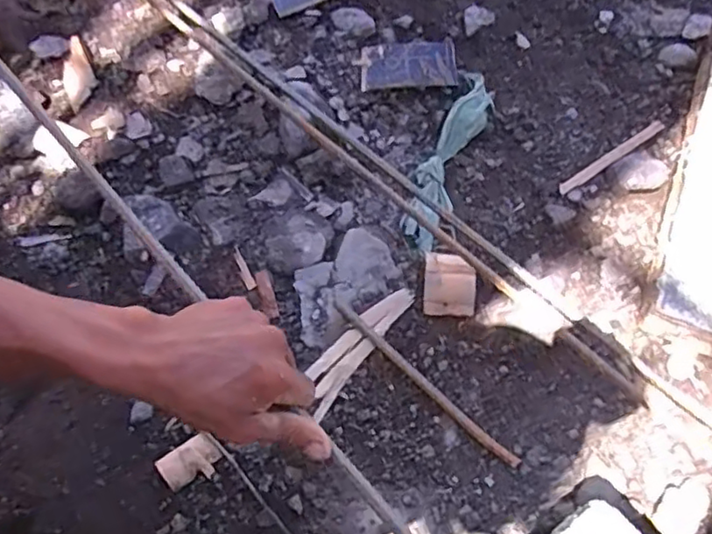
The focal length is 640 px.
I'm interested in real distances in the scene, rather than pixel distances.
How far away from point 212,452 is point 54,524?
156mm

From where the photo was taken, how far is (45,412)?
635 millimetres

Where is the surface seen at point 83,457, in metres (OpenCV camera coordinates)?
(-0.266, 0.186, 0.621)

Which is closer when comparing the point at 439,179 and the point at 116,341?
the point at 116,341

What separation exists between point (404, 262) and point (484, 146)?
7.44 inches

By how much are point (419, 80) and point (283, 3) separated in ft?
0.70

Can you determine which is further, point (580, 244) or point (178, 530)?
point (580, 244)

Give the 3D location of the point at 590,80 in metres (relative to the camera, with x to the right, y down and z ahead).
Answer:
(0.309, -0.246, 0.839)

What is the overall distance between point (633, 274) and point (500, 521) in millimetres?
313

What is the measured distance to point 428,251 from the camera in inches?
28.45

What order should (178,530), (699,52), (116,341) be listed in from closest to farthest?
(116,341) → (178,530) → (699,52)

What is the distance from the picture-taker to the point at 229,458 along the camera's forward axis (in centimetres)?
62.3

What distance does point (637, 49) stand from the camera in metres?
0.85

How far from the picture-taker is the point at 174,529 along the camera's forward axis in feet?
1.96

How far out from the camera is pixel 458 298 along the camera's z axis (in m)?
0.70

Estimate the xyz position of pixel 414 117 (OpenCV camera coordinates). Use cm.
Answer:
(7.5, -19.1, 81.4)

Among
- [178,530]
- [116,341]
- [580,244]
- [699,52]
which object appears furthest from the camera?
[699,52]

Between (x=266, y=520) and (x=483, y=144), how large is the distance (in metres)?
0.50

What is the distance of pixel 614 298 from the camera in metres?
0.71

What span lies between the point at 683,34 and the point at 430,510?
710 millimetres

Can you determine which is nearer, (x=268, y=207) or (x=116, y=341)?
(x=116, y=341)

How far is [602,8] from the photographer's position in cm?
87.9

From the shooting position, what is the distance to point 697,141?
70.9cm
